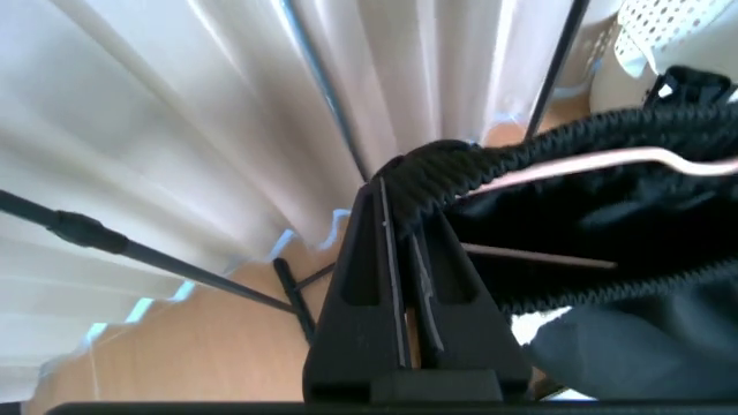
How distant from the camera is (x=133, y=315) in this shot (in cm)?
137.6

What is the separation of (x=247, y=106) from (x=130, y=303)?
0.955 m

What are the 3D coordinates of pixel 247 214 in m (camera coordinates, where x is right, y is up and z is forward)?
(-0.342, -0.017, 1.096)

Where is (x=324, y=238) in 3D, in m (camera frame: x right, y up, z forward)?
(-0.141, -0.102, 1.322)

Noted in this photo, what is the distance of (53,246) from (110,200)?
189 millimetres

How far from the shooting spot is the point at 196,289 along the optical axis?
4.523 ft

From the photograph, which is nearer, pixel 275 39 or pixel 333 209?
pixel 275 39

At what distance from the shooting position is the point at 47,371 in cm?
138.7

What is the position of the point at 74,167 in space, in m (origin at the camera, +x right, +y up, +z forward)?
(-0.548, 0.078, 0.706)

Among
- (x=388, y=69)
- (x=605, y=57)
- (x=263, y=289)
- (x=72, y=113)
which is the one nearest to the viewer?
(x=72, y=113)

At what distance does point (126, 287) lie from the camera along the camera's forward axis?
1159mm

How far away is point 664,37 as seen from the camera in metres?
1.196

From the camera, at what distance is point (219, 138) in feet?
2.488

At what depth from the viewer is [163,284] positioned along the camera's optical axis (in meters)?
1.249

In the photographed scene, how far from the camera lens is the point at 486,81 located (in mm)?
994

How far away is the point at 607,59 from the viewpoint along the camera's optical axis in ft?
3.511

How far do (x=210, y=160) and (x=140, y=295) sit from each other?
0.694 metres

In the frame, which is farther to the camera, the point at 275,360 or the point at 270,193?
the point at 275,360

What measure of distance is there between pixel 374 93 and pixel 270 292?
779 mm

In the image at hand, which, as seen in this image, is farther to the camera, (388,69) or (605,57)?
(605,57)

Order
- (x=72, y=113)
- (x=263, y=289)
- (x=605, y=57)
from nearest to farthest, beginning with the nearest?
(x=72, y=113) → (x=605, y=57) → (x=263, y=289)

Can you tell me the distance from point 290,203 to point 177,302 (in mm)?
680

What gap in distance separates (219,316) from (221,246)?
30.0cm
